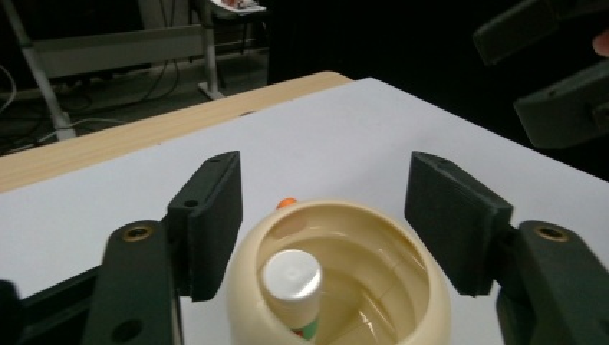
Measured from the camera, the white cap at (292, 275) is 13.3 cm away.
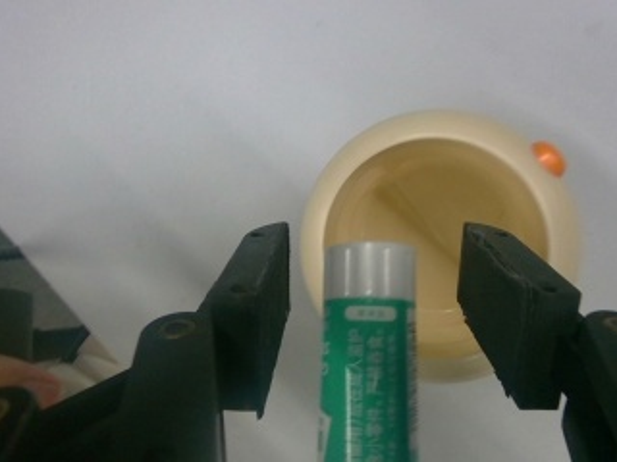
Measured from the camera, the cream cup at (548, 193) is 13.2 cm away.
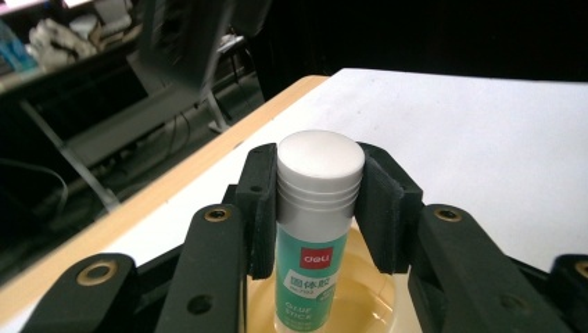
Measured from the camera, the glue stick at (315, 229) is 9.7 cm away.
